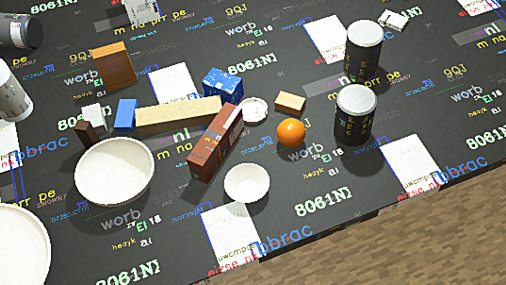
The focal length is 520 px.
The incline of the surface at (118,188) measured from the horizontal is 0°.
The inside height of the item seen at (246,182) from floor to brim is 2 cm.
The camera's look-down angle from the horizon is 56°.
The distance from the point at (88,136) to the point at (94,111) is 9 cm.
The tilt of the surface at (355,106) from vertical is 90°.
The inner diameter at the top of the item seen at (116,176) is 14 cm.
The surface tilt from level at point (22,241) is 0°.
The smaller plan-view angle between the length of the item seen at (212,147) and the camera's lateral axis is 62°.
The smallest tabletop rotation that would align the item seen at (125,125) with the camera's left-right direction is 88°.
